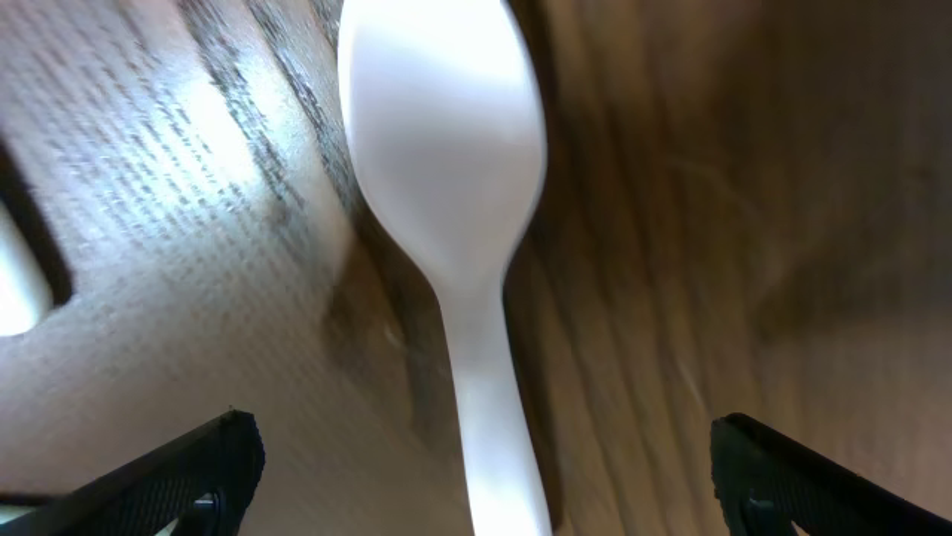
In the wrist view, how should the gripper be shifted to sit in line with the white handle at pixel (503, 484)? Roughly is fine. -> Right: 1 centimeter; down: 4 centimeters
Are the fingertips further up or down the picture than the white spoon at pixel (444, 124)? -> Down
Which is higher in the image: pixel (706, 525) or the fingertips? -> The fingertips
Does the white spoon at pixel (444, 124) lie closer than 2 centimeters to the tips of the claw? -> No
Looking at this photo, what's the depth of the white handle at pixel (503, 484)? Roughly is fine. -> Approx. 13 centimeters
